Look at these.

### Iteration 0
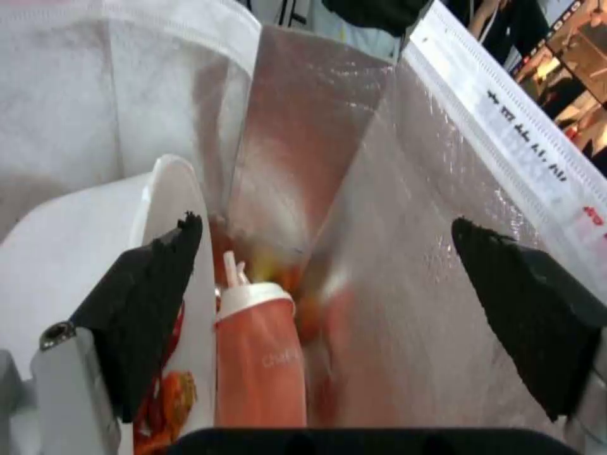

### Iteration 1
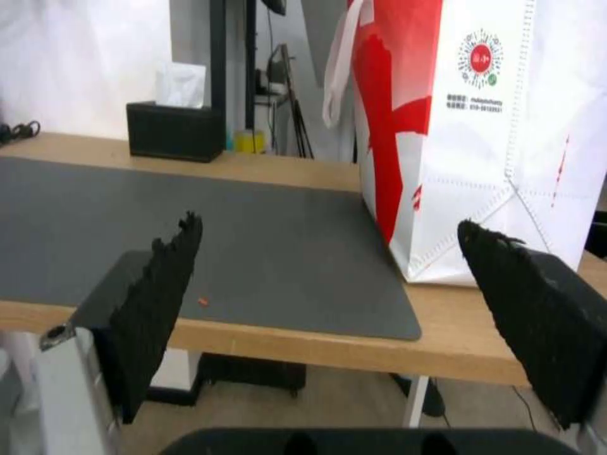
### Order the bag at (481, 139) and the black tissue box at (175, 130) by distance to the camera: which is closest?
It looks like the bag is nearer.

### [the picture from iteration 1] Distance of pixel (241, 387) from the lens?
It's roughly 1331 mm from the lens.

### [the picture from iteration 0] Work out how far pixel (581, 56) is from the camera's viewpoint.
1073 mm or so.

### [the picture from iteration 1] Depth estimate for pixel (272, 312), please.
317 mm or so.

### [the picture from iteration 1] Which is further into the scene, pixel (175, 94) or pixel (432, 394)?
Pixel (432, 394), it's more distant.

